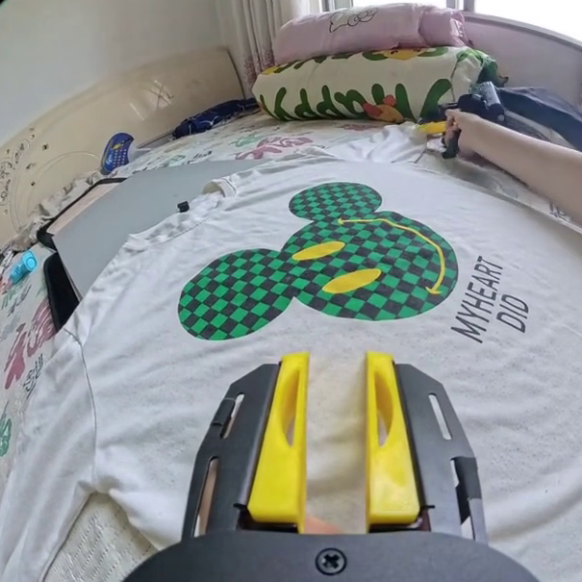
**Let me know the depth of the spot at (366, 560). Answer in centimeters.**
3.4 cm

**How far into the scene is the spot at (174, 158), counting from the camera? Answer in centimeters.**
135.8 cm

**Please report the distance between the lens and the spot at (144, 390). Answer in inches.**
10.5 in

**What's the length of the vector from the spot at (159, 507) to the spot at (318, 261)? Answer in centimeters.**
32.6 cm

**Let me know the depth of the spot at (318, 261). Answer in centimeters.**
35.5 cm

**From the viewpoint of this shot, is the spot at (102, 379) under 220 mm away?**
no

